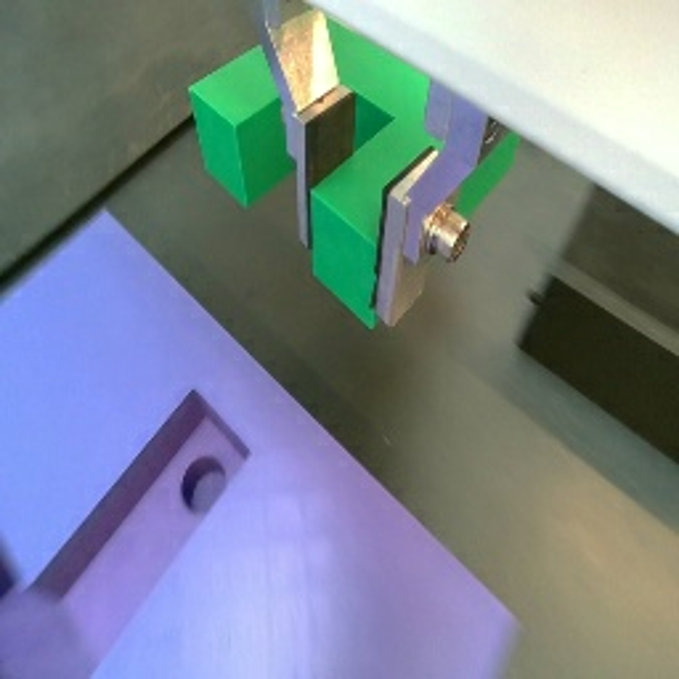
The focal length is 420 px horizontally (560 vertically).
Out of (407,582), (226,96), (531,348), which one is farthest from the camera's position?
(531,348)

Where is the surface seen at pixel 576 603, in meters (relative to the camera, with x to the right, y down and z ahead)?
(0.110, 0.087, 0.183)

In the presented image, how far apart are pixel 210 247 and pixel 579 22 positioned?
24.6 cm

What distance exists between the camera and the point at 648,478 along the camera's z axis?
207 millimetres

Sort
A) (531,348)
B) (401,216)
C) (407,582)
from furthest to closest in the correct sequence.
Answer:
(531,348)
(407,582)
(401,216)

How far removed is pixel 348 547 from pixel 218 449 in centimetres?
6.9

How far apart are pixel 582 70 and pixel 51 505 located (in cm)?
18.3

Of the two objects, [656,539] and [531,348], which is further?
[531,348]

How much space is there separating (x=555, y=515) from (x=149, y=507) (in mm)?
186

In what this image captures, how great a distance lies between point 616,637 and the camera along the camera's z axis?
0.583 ft

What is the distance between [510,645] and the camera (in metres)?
0.177

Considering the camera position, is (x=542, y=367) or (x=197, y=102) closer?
(x=197, y=102)

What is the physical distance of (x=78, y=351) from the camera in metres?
0.179

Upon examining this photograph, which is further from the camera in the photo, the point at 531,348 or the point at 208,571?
the point at 531,348

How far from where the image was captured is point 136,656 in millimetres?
131

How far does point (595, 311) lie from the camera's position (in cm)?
19.5

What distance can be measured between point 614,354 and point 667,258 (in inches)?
2.88

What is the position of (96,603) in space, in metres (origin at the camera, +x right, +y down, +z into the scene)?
(-0.089, 0.074, 0.156)

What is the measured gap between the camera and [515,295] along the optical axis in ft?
0.841

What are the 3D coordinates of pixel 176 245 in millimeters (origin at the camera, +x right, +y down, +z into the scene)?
(-104, -49, 278)

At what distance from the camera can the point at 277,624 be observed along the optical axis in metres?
0.134

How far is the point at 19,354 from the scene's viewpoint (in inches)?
7.03

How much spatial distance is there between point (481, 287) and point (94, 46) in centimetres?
29.0
